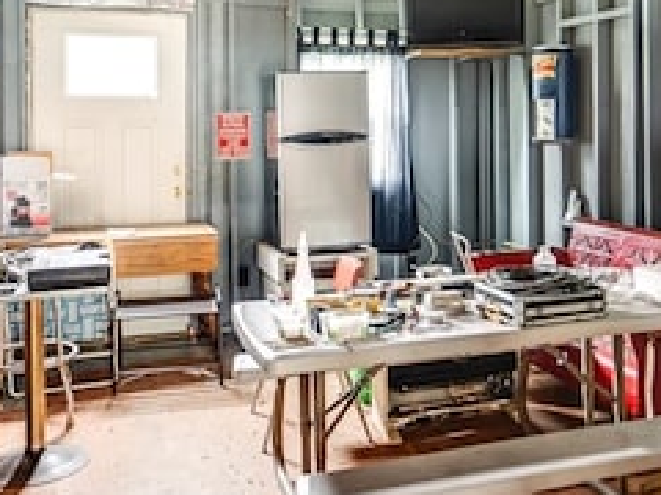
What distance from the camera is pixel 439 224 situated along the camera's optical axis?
6.52 m

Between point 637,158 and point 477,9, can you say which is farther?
point 477,9

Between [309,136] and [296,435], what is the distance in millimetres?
2330

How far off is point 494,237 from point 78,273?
12.4ft

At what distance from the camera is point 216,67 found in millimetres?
5704

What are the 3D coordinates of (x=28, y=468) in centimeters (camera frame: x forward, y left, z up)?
(383, 140, -100)

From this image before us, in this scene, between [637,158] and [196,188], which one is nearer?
[637,158]

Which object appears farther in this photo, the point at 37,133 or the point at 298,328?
the point at 37,133

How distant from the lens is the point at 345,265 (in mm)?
4275

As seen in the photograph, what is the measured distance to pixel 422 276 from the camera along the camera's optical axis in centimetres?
364

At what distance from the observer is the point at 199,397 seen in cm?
479

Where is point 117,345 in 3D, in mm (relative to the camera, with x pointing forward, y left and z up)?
(4977, 1335, -570)

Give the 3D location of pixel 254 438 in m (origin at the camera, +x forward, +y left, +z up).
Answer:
(4.14, 0.38, -0.96)

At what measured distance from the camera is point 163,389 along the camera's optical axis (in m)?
4.95

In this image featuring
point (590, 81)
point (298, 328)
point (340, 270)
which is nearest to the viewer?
point (298, 328)

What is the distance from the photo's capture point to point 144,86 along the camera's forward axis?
558 centimetres

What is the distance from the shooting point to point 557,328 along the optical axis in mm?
2728

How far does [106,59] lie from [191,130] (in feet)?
2.69

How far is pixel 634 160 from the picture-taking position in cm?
460

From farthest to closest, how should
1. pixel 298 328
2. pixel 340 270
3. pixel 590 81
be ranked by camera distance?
pixel 590 81, pixel 340 270, pixel 298 328

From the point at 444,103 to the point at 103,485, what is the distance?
4.07 m

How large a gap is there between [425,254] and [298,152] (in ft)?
5.19

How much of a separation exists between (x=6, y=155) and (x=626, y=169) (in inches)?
163
